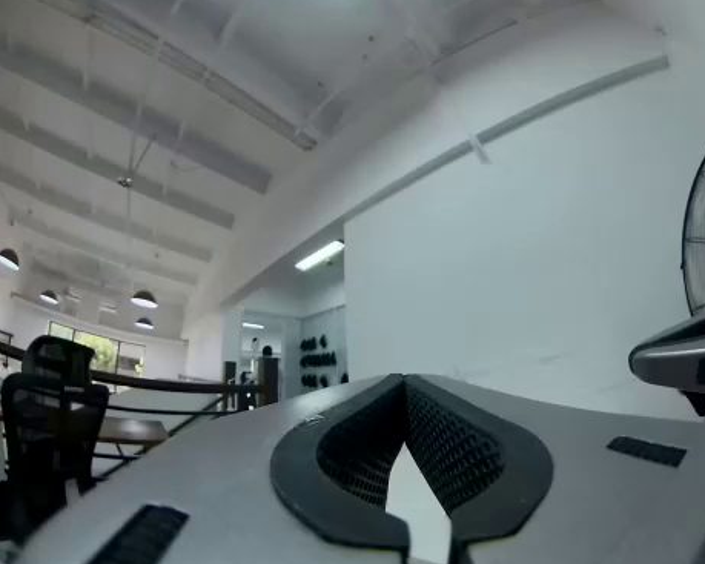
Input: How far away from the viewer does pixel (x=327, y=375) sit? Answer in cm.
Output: 367.0 cm or so.
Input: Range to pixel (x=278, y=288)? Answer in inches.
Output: That's 172.4 in.
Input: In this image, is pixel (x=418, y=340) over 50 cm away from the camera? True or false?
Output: true
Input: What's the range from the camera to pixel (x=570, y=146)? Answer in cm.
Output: Maybe 62.6 cm.
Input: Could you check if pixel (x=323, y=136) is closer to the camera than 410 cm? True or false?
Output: true
